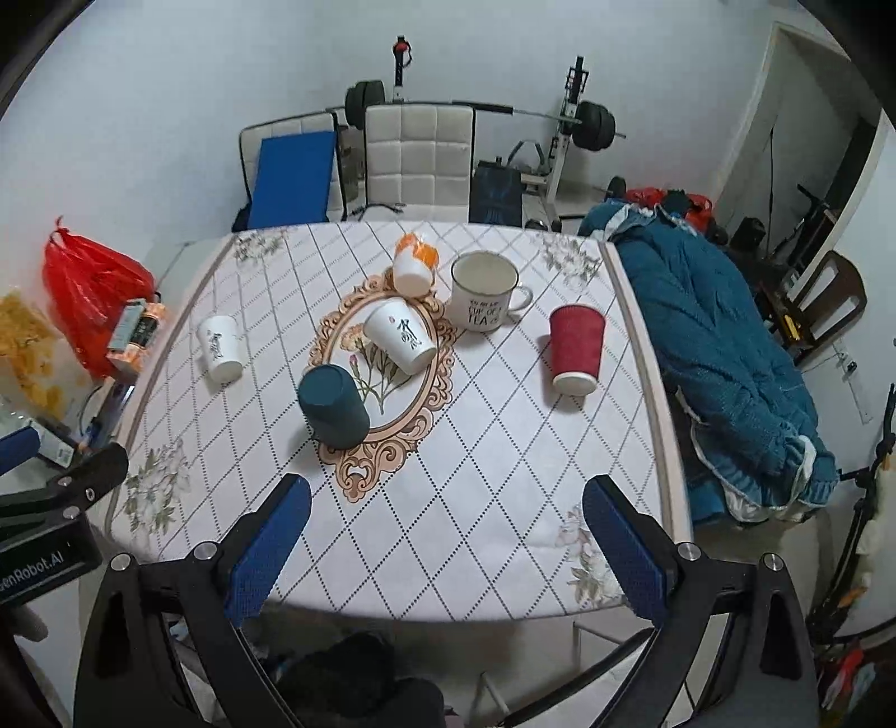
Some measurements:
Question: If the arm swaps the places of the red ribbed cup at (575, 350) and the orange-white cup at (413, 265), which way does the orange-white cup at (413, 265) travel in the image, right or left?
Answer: Right.

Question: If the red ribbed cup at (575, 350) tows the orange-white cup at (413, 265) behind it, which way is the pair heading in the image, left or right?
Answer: Right.

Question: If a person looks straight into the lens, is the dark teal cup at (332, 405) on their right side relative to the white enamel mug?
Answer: Yes.

